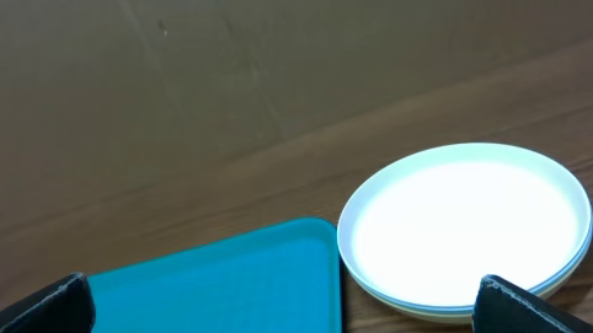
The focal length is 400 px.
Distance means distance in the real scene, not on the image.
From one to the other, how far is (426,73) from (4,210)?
86.7cm

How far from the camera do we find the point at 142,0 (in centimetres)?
57.3

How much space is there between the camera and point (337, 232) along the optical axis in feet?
1.148

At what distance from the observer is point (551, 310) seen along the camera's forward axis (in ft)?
0.248

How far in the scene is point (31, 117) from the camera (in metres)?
0.692

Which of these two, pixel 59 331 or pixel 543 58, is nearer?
pixel 59 331

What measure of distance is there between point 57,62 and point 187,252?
422 millimetres

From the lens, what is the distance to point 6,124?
2.315 feet

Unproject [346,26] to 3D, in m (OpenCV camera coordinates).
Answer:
(0.071, -0.201, 0.565)

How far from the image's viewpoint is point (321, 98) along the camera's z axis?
2.043ft

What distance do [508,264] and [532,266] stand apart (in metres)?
0.014

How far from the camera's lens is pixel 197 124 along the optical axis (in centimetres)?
66.6

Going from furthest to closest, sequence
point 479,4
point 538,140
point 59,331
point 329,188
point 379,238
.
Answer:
point 479,4 → point 329,188 → point 538,140 → point 379,238 → point 59,331

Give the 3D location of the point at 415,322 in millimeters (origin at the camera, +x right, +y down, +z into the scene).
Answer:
(83, 109, 287)

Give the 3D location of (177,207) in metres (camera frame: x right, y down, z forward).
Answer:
(-0.180, 0.061, 0.602)

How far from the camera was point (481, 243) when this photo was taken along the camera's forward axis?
31.5 centimetres

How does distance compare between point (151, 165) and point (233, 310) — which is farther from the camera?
point (151, 165)

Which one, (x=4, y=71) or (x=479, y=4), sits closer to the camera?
(x=479, y=4)

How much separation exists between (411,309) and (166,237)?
0.367m

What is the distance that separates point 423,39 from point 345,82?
126mm

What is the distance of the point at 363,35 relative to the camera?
569 mm

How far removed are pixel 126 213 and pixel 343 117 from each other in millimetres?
396

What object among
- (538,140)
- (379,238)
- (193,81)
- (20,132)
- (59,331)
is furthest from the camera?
(20,132)
